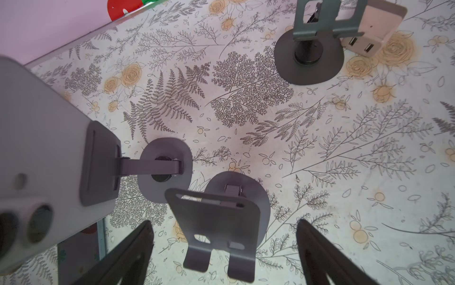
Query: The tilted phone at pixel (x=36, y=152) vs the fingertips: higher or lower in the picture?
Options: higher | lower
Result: higher
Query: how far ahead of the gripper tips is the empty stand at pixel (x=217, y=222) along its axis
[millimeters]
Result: 8 millimeters
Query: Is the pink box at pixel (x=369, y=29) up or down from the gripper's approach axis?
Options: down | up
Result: up
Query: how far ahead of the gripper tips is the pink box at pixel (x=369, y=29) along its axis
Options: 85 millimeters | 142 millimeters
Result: 142 millimeters
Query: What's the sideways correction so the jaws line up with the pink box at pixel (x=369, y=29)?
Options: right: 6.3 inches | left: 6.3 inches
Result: right: 6.3 inches
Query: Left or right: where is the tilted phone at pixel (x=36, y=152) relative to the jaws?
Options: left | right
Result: left
